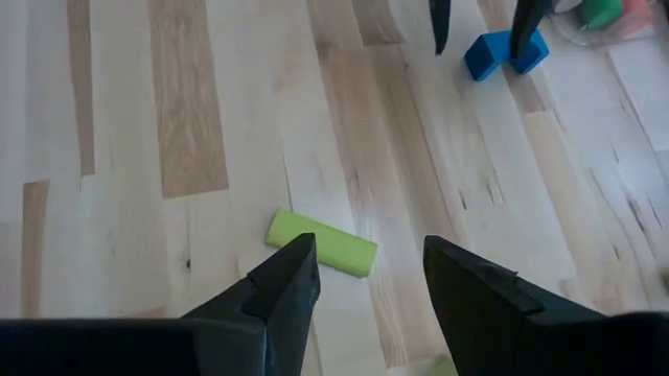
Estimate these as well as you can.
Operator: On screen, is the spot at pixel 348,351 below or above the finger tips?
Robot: The spot at pixel 348,351 appears below the finger tips in the frame.
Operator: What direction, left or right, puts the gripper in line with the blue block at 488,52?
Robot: That's right.
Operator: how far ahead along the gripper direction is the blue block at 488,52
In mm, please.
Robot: About 221 mm, forward only.
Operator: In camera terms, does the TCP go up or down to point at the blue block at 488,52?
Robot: Nudge it up.
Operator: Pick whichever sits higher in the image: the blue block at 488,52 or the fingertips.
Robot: In the image, the blue block at 488,52 appears higher than the fingertips.
